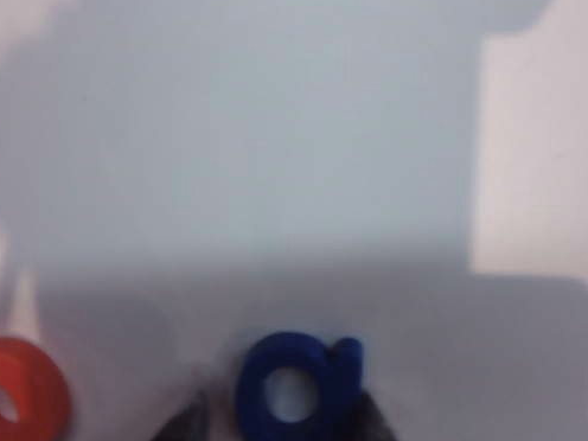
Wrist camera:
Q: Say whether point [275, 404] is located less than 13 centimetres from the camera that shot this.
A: Yes.
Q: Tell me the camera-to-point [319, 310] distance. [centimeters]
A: Approx. 9.9 centimetres.
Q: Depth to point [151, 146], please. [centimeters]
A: Approx. 9.5 centimetres.
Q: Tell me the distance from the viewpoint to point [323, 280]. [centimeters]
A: Approx. 9.8 centimetres.
